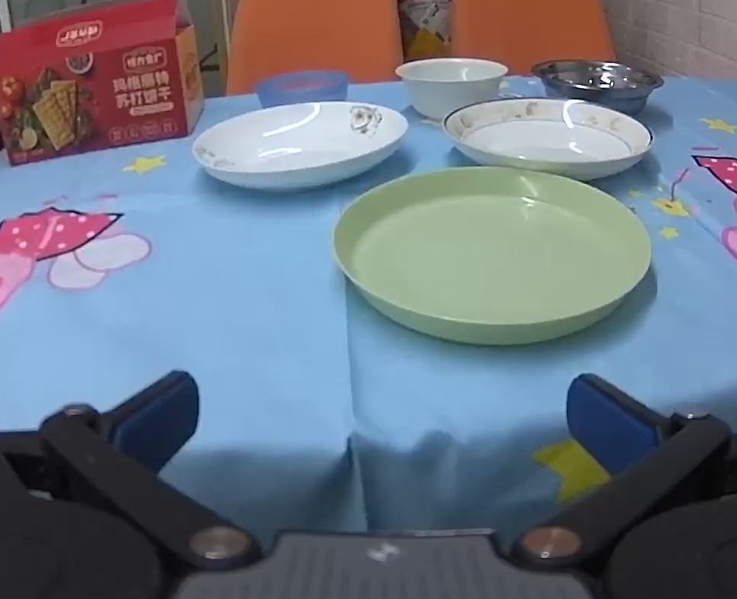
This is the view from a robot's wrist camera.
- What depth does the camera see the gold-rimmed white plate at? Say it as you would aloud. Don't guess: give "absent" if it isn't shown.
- Nineteen inches
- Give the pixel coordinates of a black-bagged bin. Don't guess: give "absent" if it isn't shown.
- absent
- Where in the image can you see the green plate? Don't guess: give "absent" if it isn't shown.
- column 491, row 253
